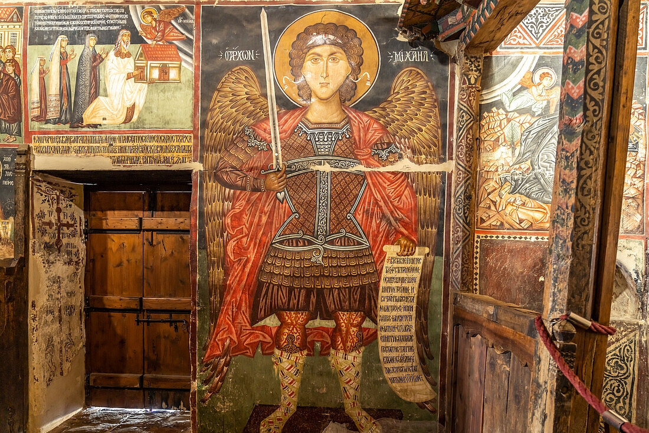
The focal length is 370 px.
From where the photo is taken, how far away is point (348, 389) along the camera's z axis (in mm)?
3287

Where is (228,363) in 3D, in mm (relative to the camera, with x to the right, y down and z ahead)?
(-854, 1309, 3322)

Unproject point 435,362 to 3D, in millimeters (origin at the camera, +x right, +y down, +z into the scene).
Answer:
(966, 1273, 3256)

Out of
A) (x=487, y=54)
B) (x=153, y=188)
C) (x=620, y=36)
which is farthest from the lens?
(x=153, y=188)

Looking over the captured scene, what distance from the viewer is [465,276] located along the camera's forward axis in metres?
3.22

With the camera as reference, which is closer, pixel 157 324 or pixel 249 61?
pixel 249 61

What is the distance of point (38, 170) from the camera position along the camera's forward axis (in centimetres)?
342

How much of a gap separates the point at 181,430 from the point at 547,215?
3920 mm

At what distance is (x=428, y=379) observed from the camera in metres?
3.26

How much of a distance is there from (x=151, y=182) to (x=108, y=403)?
249 cm

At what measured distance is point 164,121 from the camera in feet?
11.0

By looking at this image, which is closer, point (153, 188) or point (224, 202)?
point (224, 202)

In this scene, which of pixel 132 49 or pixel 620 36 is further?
pixel 132 49

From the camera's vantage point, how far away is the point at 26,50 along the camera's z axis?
340cm

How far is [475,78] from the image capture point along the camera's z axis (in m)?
3.21

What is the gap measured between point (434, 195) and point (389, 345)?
4.53ft

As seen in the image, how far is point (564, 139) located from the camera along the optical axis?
1.79m

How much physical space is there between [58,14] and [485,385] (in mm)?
4672

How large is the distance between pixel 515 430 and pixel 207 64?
356 cm

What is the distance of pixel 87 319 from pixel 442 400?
148 inches

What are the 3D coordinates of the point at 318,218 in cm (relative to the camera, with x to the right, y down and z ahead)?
(-5, 2, 333)

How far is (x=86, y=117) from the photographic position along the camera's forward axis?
3.40 meters

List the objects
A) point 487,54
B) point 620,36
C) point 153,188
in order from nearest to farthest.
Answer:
point 620,36
point 487,54
point 153,188
